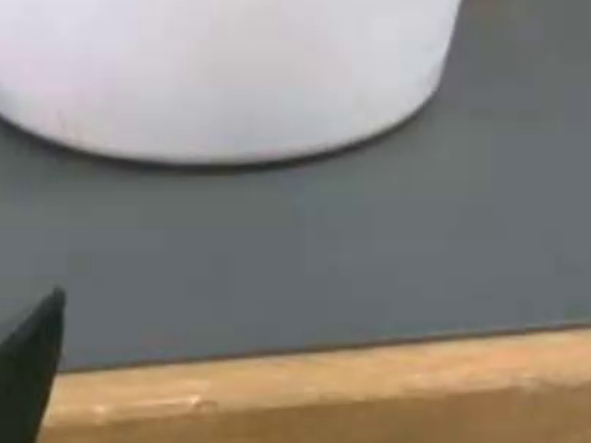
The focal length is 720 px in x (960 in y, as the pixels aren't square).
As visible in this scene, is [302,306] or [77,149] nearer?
[302,306]

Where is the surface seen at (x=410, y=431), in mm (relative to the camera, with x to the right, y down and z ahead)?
(27, 37, 164)

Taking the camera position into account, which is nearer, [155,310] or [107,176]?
[155,310]

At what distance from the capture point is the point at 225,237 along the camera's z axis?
0.20 meters

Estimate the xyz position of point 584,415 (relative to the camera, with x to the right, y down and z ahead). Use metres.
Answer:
(0.069, 0.035, 0.168)

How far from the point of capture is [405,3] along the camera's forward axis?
239mm

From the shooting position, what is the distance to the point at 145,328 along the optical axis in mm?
171

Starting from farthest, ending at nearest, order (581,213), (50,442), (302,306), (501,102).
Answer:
(501,102), (581,213), (302,306), (50,442)

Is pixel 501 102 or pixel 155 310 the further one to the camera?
pixel 501 102

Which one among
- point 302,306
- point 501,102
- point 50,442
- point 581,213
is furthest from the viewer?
point 501,102

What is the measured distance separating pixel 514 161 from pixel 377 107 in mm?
48

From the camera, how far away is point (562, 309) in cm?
18.1

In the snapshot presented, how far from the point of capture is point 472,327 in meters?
0.17

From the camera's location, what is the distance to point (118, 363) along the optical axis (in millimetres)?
161

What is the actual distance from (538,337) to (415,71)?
105 mm

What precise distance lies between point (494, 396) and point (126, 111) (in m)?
0.13

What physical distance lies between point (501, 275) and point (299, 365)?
6.2 centimetres

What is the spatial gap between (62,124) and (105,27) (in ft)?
0.11

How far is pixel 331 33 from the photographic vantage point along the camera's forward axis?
0.23 m

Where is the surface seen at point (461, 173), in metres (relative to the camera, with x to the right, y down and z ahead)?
(0.054, -0.011, 0.236)

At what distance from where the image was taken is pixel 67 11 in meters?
0.21

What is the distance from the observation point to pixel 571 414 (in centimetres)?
16.8

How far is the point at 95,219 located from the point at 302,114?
0.07 meters
